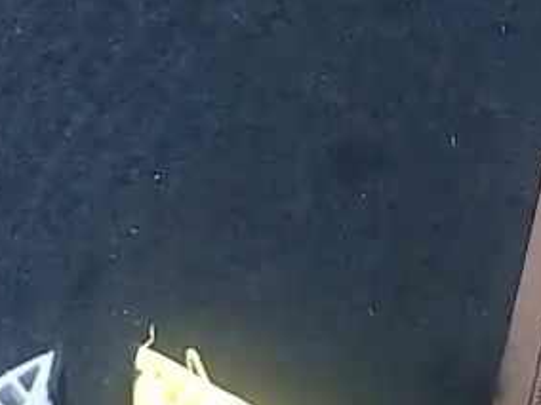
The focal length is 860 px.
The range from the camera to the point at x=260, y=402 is 168 millimetres.
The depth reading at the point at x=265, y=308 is 176 millimetres.
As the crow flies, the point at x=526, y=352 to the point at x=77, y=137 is 101 millimetres.
